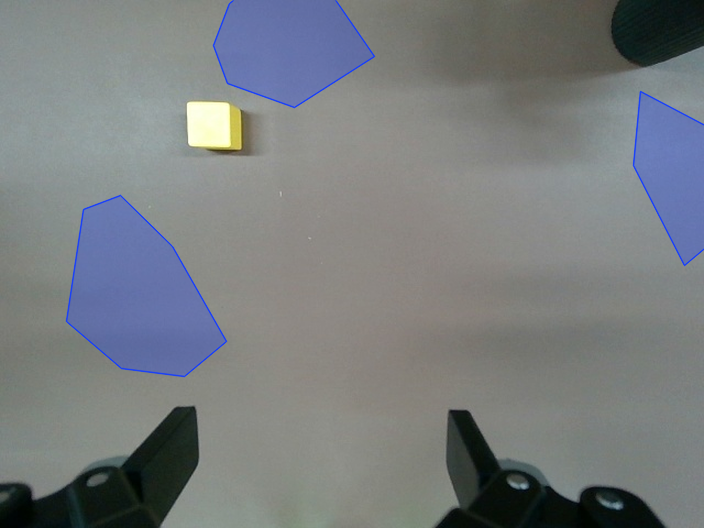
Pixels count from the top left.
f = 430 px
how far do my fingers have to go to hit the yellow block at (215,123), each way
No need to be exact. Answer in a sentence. For the jaws to reach the yellow block at (215,123), they need to travel 15 centimetres to the left, 18 centimetres up and 35 centimetres forward.
